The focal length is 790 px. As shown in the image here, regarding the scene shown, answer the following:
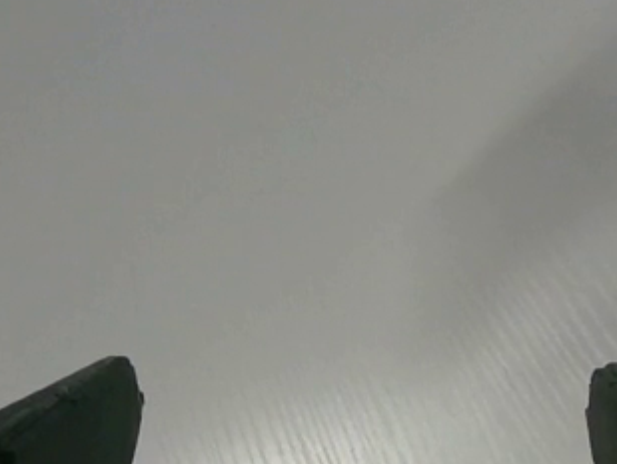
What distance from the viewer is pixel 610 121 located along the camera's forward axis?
0.25 metres

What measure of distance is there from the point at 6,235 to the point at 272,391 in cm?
18.2

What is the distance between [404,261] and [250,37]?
0.434 ft

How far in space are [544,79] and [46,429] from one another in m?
0.21

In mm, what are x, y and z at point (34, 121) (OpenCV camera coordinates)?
(-136, -55, 413)

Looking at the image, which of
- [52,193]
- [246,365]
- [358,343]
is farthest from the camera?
[52,193]

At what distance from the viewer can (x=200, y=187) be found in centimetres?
33.8

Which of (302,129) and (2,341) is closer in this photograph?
(302,129)

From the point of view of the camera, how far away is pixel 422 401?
255mm

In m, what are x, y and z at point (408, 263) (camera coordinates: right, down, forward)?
(0.035, 0.011, 0.274)

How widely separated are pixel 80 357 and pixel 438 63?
0.19 meters

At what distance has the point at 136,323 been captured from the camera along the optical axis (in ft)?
1.10

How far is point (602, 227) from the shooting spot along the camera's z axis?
240 millimetres

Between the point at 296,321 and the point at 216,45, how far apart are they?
0.14 meters

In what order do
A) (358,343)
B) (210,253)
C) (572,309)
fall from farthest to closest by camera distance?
(210,253) → (358,343) → (572,309)

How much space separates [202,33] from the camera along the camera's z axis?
36.5 cm

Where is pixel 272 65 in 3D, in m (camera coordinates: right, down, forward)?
(-0.014, -0.069, 0.336)

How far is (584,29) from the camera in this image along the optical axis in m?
0.26

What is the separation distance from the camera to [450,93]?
285 mm

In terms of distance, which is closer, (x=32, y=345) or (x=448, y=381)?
(x=448, y=381)

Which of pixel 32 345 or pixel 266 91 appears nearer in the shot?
pixel 266 91

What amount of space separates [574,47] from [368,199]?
89 millimetres

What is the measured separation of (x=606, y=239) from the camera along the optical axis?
9.38 inches
